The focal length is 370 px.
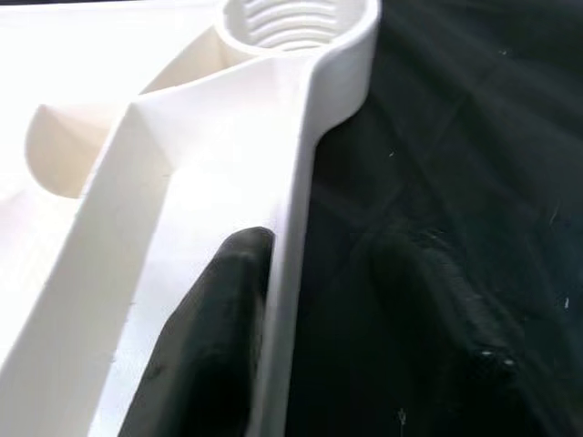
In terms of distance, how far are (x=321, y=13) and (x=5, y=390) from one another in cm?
17.9

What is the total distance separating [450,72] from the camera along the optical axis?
0.658 feet

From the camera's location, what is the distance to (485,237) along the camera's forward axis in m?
0.133

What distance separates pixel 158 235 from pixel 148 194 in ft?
0.055

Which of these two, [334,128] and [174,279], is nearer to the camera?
[174,279]

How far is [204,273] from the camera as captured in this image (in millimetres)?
76

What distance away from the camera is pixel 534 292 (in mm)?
118

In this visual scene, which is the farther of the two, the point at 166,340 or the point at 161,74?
the point at 161,74

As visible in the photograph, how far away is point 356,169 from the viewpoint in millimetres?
162

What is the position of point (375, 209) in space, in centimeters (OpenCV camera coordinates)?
(3.2, -0.3, 14.6)

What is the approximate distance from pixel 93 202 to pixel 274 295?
7.5cm

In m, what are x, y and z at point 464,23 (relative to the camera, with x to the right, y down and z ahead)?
(0.105, -0.121, 0.228)

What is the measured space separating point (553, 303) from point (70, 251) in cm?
14.7

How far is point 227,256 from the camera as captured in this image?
0.077m

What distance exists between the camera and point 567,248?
0.125m

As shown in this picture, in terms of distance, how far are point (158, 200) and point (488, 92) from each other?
16.9 centimetres

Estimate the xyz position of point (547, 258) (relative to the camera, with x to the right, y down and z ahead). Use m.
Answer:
(0.085, 0.013, 0.125)

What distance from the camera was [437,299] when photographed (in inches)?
2.51

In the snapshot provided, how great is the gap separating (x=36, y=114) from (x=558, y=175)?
0.218 m

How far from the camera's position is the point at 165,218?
151mm

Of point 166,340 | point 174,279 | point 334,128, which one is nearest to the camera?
point 166,340

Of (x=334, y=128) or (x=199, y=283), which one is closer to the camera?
(x=199, y=283)

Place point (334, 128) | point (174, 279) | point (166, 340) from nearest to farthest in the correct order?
1. point (166, 340)
2. point (174, 279)
3. point (334, 128)
